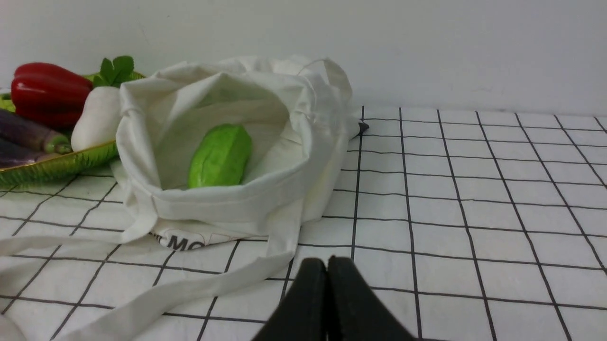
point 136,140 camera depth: 364 mm.
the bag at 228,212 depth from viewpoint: 332 mm.
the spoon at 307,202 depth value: Spoon not found.
